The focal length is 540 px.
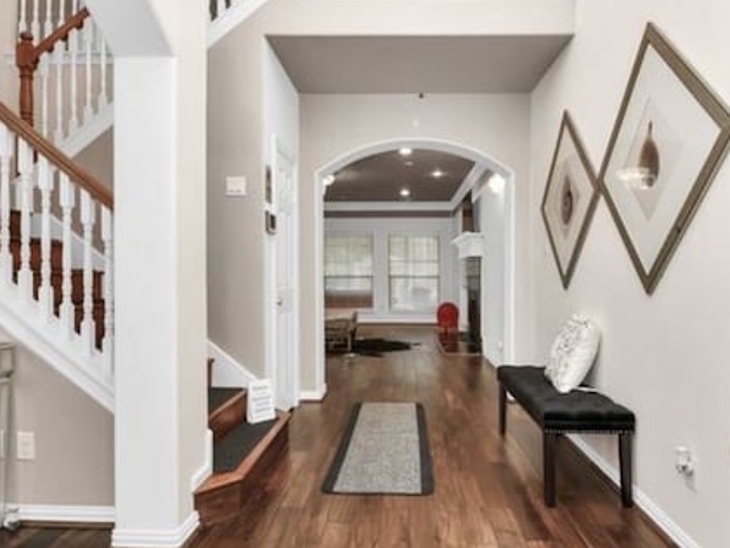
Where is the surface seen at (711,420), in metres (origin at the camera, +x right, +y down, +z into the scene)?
(1.31, 0.55, 1.99)

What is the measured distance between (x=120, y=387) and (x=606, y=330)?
2.48m

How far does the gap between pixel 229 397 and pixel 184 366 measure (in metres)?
1.15

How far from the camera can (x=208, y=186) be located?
376 cm

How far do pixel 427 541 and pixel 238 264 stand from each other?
2.19 meters

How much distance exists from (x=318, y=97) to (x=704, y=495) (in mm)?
4113

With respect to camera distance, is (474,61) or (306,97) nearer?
(474,61)

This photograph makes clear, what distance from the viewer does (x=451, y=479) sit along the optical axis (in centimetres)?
299

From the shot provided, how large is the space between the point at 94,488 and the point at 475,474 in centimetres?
193

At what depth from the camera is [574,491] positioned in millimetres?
2814

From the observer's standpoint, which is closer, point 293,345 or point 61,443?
point 61,443

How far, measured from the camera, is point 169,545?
2.26 m

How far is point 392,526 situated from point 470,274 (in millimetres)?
6526

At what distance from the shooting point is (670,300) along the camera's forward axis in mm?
2277

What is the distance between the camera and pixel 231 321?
12.4ft

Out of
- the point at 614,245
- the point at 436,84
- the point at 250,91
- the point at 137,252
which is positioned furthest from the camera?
the point at 436,84

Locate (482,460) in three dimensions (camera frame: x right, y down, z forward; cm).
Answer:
(72, 113, 327)

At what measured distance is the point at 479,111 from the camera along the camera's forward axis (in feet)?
15.7

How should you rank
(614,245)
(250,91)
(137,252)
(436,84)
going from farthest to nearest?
(436,84), (250,91), (614,245), (137,252)

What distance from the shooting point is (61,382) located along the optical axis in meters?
2.48

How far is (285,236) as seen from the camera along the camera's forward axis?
4.49 metres

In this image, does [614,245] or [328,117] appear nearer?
[614,245]

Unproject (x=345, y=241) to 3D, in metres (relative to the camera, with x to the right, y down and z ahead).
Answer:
(-0.41, -0.73, 12.37)
